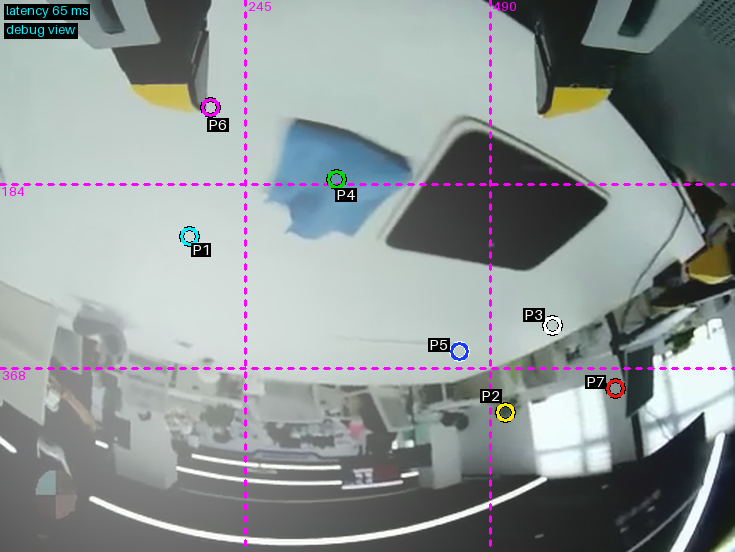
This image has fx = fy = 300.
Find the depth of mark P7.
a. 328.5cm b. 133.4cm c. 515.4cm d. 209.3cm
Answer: a
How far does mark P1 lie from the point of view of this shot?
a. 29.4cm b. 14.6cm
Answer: a
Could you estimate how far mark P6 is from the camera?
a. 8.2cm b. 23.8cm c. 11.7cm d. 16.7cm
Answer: d
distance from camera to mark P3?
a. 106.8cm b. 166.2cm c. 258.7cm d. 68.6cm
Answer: d
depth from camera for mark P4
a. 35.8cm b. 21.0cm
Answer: b
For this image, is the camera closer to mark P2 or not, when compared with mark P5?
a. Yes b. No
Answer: b
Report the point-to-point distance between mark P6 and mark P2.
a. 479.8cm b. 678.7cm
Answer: a
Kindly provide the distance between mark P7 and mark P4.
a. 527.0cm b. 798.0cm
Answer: a
